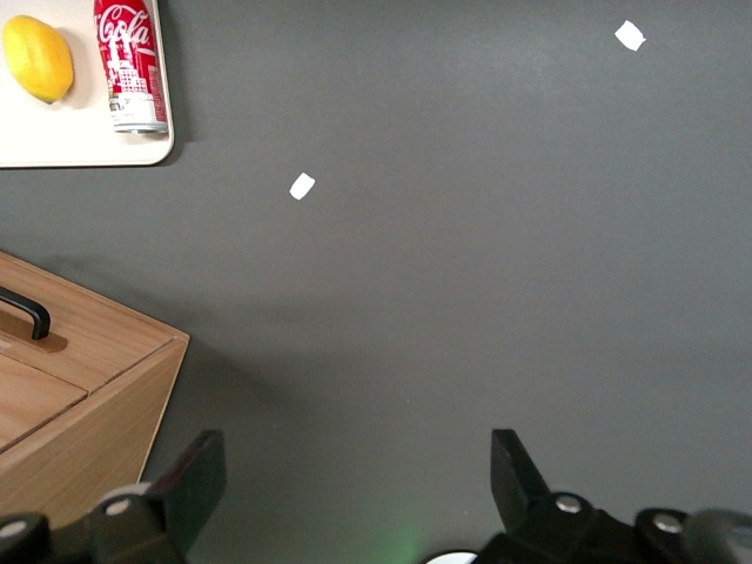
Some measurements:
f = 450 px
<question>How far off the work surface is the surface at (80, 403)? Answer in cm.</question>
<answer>18.2</answer>
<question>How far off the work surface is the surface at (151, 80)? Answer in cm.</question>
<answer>3.4</answer>
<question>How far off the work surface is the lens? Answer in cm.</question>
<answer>51.8</answer>
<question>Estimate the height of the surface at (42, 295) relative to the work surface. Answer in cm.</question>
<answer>5.6</answer>
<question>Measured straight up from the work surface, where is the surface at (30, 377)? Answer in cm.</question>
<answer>17.7</answer>
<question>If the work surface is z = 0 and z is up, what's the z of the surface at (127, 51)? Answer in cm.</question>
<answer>4.7</answer>
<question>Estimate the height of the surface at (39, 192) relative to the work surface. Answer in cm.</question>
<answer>0.0</answer>
